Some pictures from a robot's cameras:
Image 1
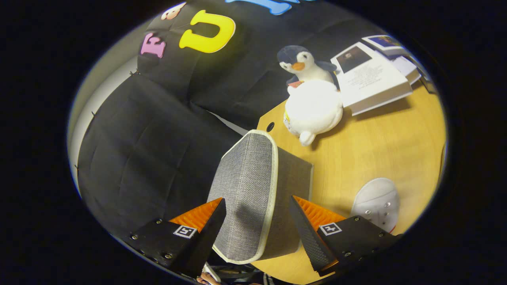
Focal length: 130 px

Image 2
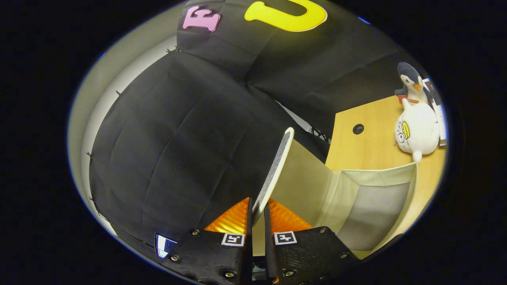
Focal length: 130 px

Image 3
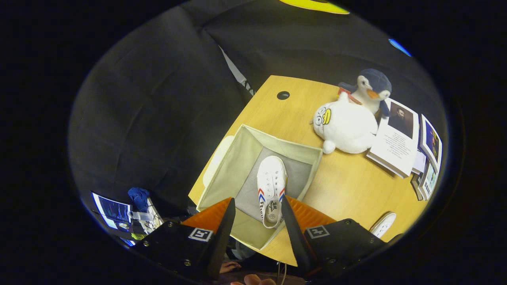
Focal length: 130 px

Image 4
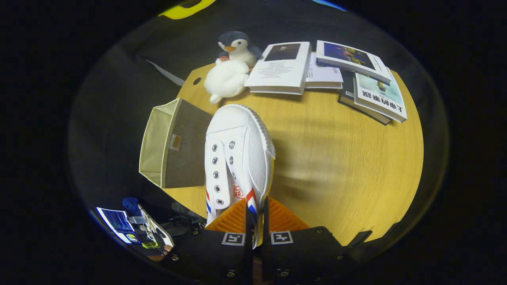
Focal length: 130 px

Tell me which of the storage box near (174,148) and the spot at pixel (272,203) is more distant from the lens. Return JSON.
{"estimate": "storage box near (174,148)"}
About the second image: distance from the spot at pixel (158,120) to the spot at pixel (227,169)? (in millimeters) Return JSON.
{"estimate_mm": 604}
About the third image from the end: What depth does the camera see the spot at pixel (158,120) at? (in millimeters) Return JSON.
{"estimate_mm": 659}
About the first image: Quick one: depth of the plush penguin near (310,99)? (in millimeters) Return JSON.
{"estimate_mm": 263}
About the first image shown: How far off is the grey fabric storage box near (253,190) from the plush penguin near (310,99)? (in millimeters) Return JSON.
{"estimate_mm": 252}
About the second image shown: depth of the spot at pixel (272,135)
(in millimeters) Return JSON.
{"estimate_mm": 871}
